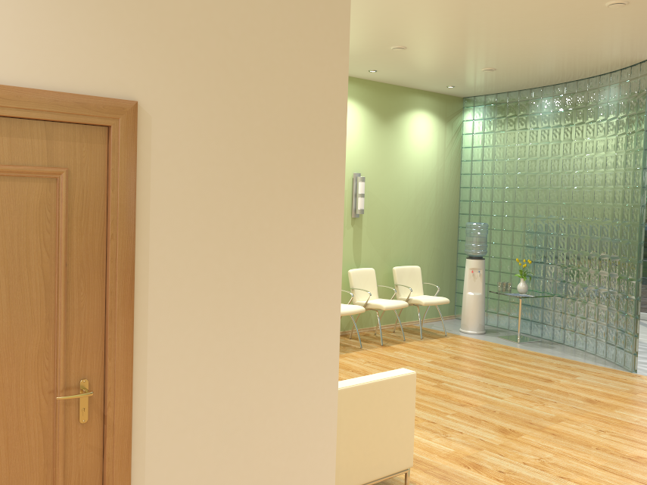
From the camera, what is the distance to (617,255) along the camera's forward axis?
25.3ft

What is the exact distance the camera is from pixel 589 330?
825 centimetres

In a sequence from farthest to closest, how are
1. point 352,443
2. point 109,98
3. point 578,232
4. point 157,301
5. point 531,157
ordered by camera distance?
point 531,157 > point 578,232 > point 352,443 > point 157,301 > point 109,98

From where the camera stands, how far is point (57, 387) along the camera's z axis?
2283 millimetres

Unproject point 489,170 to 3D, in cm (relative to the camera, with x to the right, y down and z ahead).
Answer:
(241, -104, 976)

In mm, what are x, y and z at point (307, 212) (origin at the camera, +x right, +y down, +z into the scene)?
(-70, -133, 2949)

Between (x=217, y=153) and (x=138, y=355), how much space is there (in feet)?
2.71

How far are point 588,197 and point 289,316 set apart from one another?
6.39 metres

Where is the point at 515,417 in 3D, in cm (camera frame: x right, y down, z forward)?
(161, 147, 570)

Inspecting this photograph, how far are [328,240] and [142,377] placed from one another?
1.03 metres

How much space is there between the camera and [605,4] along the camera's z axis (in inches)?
205

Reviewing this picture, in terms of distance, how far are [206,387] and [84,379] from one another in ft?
1.66

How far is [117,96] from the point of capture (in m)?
2.34

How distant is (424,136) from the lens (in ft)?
31.5

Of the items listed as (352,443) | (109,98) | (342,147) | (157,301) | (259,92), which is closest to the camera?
(109,98)

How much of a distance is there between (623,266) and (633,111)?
5.64ft

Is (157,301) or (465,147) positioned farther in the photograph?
(465,147)

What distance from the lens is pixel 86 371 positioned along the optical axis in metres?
2.35

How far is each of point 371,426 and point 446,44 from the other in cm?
419

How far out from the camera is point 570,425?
5.54 meters

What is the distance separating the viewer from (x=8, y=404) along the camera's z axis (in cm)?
218

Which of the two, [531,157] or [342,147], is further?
[531,157]

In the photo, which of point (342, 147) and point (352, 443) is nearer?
point (342, 147)
